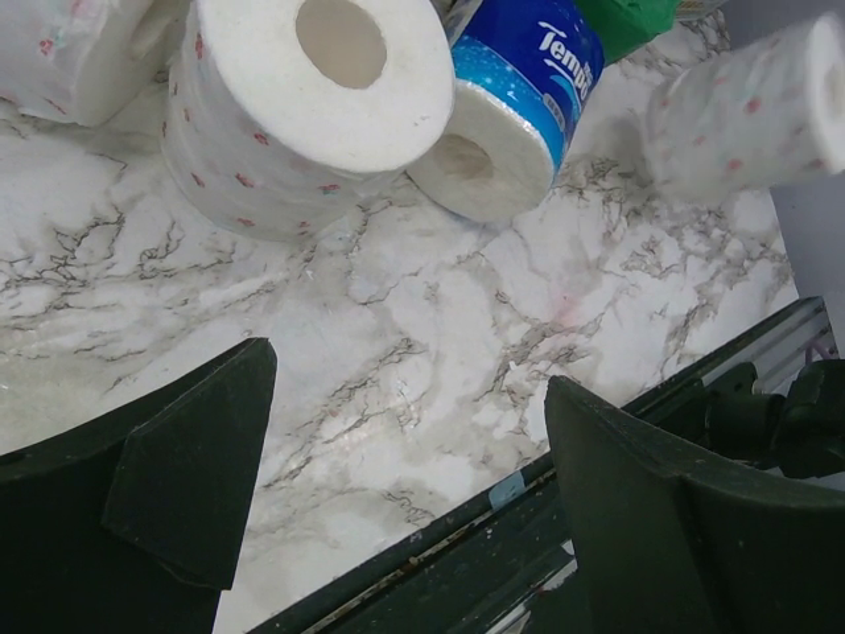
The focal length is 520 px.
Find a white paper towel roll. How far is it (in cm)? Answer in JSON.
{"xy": [306, 99], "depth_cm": 19.6}
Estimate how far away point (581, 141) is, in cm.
45.9
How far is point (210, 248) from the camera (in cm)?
28.1
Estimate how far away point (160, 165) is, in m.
0.27
